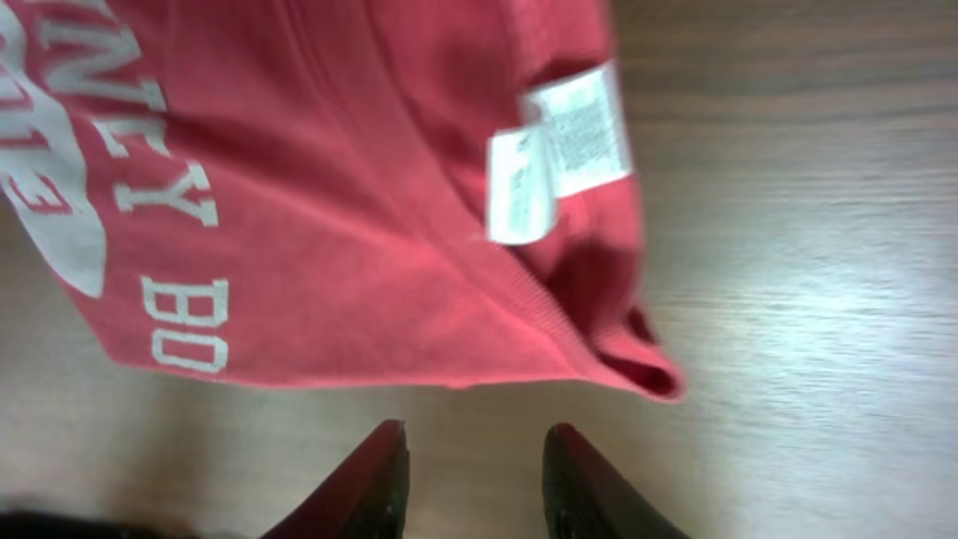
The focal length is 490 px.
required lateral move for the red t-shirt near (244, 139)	Left.
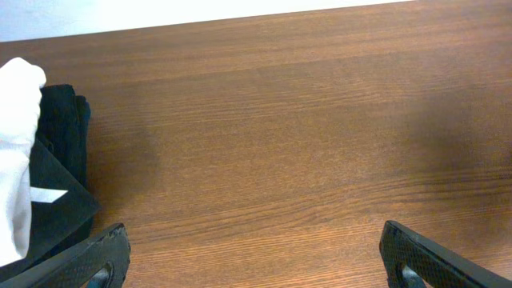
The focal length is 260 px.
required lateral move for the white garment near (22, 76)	Left.
